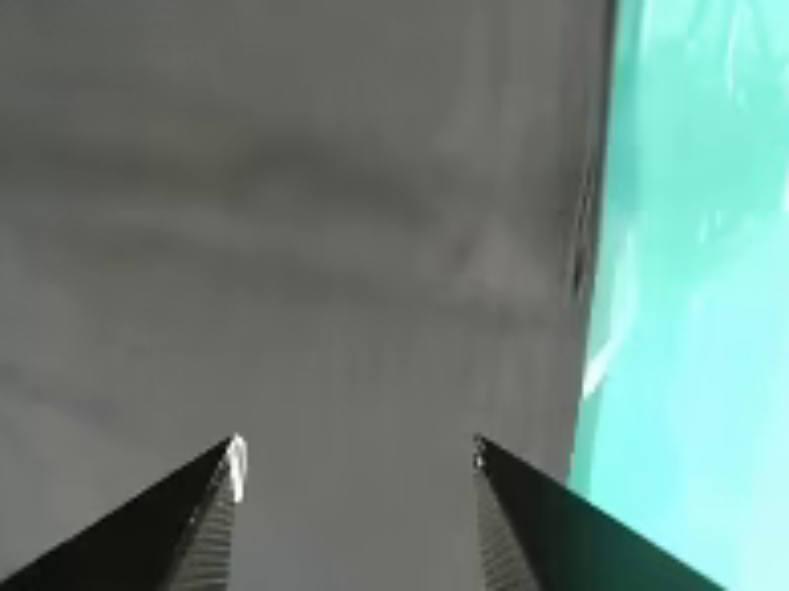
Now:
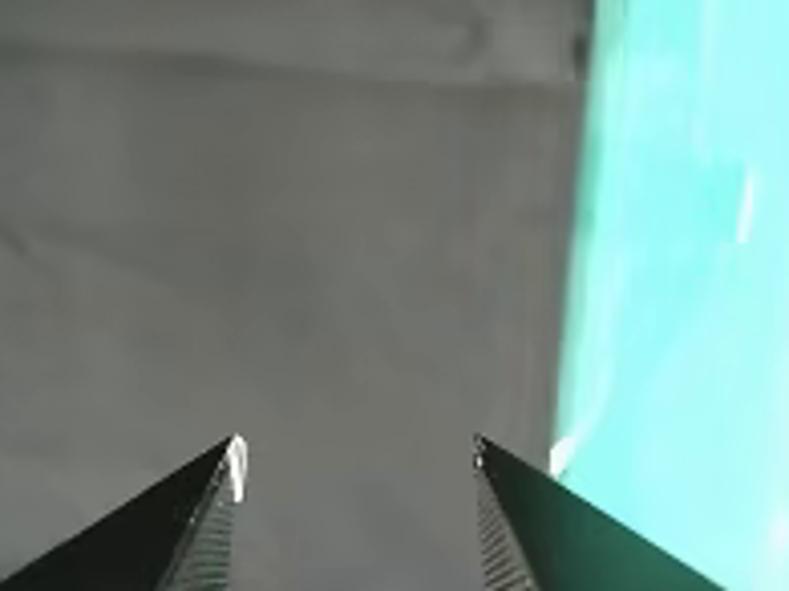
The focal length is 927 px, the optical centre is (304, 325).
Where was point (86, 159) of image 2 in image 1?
[64, 320]
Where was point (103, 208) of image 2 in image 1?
[83, 369]
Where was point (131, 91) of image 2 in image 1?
[111, 257]
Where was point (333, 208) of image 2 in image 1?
[332, 393]
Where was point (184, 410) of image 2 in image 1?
hidden
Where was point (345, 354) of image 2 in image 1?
[343, 532]
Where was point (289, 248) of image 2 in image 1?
[284, 427]
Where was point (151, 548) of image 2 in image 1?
on the gripper
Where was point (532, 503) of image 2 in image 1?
on the gripper
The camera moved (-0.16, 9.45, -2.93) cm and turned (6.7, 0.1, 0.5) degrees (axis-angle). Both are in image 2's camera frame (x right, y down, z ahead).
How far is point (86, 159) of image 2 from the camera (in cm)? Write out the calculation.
In image 1: (64, 320)
Lens distortion: small
Without the rotation = (64, 320) rotated by (-6.7, -0.1, -0.5) degrees = (61, 431)
Shift in y = 431 − 159 = 272 px
Pixels from centre = 431 − 325 = 106 px
Depth = (focal length × move down − pixels from centre × move ahead) / shift = (927 × 9.45 − 106 × (-2.93)) / 272 = (8760.15 − (-310.58)) / 272 = 9070.73 / 272 = 33.3 cm
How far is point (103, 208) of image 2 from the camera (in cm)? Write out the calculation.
In image 1: (83, 369)
Lens distortion: small
Without the rotation = (83, 369) rotated by (-6.7, -0.1, -0.5) degrees = (79, 481)
Shift in y = 481 − 208 = 273 px
Pixels from centre = 481 − 325 = 156 px
Depth = (focal length × move down − pixels from centre × move ahead) / shift = (927 × 9.45 − 156 × (-2.93)) / 273 = (8760.15 − (-457.08)) / 273 = 9217.23 / 273 = 33.8 cm
